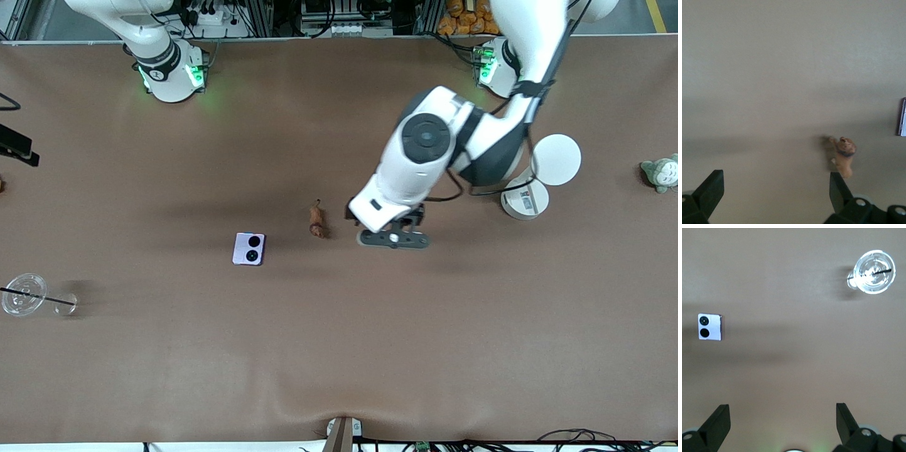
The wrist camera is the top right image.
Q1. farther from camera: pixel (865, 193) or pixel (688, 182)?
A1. pixel (865, 193)

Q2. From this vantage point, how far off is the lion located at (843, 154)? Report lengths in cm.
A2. 35.7

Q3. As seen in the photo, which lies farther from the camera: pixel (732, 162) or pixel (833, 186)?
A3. pixel (732, 162)

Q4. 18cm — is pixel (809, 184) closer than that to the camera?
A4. no

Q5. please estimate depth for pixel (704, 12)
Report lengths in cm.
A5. 32.3

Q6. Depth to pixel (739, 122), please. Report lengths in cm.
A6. 36.5

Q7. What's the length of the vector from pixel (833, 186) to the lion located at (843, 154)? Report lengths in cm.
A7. 23.1

